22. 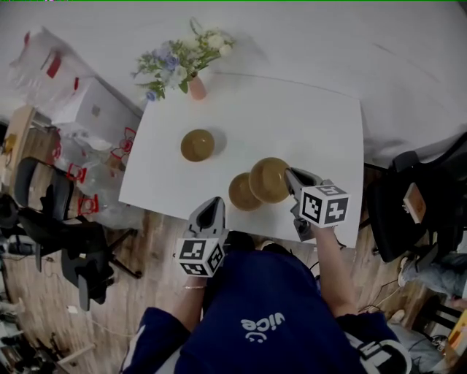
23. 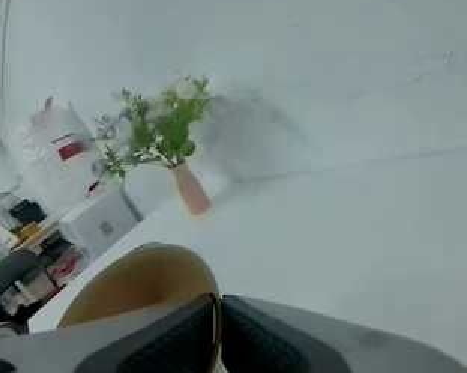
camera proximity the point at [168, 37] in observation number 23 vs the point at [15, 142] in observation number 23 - the point at [168, 37] in observation number 23
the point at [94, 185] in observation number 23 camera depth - 39 inches
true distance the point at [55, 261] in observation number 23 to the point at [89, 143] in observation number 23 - 146 inches
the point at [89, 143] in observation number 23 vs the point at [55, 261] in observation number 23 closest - the point at [89, 143] in observation number 23
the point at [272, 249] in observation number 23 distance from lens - 13 inches
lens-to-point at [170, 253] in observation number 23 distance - 5 inches
